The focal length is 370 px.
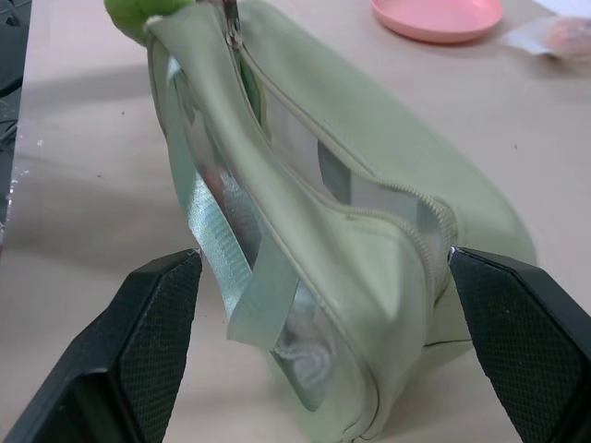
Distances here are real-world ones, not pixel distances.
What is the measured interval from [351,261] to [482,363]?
0.044m

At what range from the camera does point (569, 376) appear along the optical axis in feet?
0.200

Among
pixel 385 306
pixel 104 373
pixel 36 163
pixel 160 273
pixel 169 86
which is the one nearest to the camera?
pixel 104 373

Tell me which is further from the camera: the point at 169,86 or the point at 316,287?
the point at 169,86

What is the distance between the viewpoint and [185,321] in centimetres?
8.7

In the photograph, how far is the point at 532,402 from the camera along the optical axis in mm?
68

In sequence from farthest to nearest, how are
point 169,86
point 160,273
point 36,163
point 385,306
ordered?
point 36,163 > point 169,86 > point 385,306 > point 160,273

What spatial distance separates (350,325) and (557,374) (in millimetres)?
51

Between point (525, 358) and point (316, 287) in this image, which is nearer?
point (525, 358)

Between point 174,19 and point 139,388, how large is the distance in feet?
0.452

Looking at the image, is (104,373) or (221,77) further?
(221,77)

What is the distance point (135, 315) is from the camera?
2.56 inches

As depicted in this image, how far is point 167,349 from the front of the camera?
0.074 meters

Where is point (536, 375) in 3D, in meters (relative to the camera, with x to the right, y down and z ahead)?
(0.046, 0.029, 0.067)

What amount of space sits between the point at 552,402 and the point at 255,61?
16.4cm

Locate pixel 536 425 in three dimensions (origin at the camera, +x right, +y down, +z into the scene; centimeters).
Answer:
(4.6, 3.8, 6.7)

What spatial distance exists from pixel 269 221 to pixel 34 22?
57.2cm

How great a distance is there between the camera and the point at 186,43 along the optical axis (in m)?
0.140

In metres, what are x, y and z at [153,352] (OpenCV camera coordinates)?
(-0.026, 0.025, 0.068)

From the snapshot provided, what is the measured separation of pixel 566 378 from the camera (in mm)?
61

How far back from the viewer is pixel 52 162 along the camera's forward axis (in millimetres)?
341

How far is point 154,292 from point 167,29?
0.118m

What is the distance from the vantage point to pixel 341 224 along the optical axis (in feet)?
0.396
